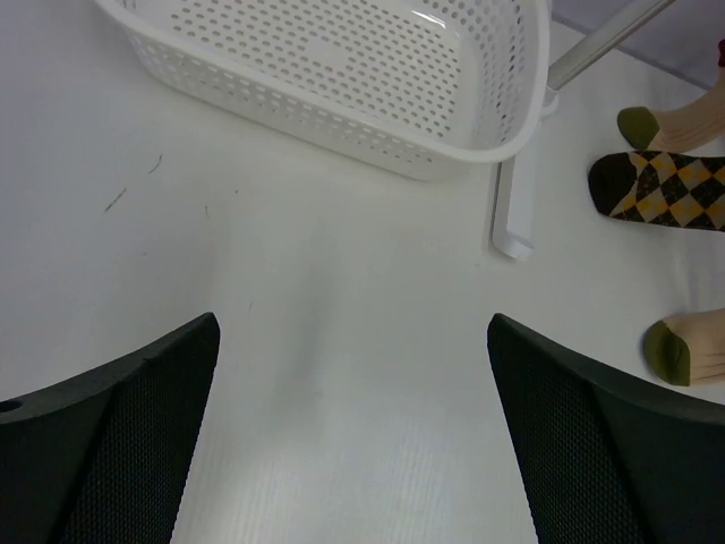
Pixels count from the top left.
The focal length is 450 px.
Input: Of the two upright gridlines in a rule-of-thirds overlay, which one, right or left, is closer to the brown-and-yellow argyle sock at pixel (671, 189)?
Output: right
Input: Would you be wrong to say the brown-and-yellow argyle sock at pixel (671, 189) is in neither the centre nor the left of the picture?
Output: no
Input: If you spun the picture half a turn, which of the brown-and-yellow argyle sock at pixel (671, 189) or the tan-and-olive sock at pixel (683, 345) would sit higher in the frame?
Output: the tan-and-olive sock
